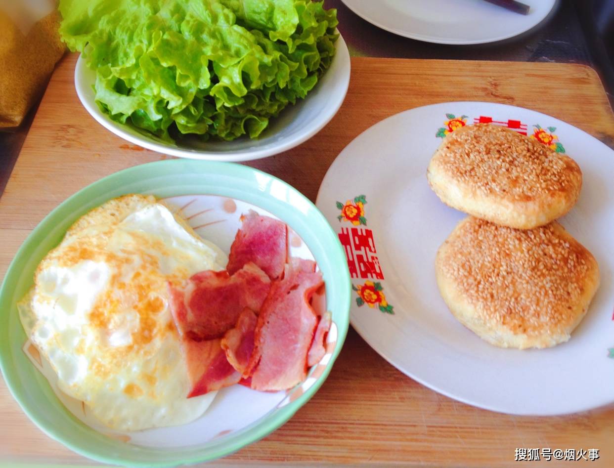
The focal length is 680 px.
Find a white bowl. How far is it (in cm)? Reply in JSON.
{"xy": [244, 146], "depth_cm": 44.4}
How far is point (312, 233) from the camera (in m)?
0.395
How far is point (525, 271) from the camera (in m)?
0.405
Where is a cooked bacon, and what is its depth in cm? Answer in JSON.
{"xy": [285, 329], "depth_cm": 37.4}
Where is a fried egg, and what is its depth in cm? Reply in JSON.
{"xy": [119, 313], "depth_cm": 35.5}
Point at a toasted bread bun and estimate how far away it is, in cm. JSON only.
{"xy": [516, 282], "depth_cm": 40.3}
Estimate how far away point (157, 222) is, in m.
0.402
